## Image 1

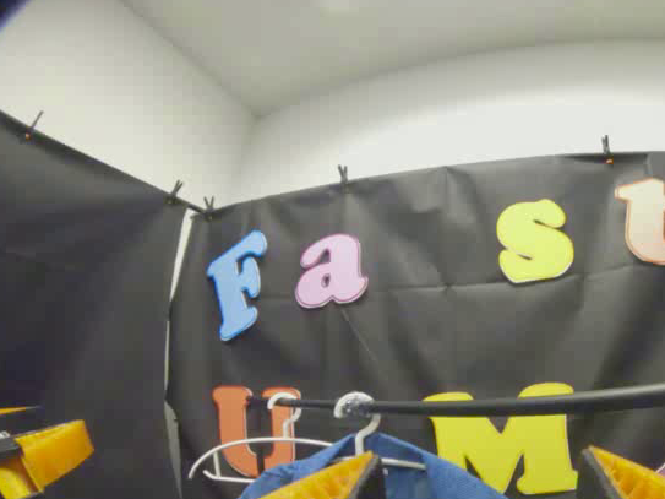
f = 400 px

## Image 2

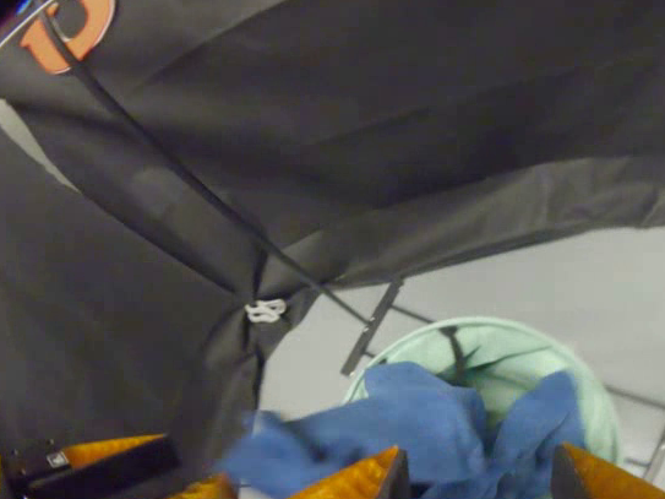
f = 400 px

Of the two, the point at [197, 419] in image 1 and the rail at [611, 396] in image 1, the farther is the point at [197, 419] in image 1.
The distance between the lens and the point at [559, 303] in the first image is 2.6ft.
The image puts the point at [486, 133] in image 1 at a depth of 6.1ft.
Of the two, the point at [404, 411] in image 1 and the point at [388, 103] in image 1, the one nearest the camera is the point at [404, 411] in image 1.
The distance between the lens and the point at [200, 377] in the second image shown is 4.1ft.
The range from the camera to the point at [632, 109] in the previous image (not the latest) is 5.1ft.
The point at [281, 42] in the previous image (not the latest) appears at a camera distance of 7.4ft.
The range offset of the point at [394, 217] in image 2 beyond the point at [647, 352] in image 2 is 1.4ft.
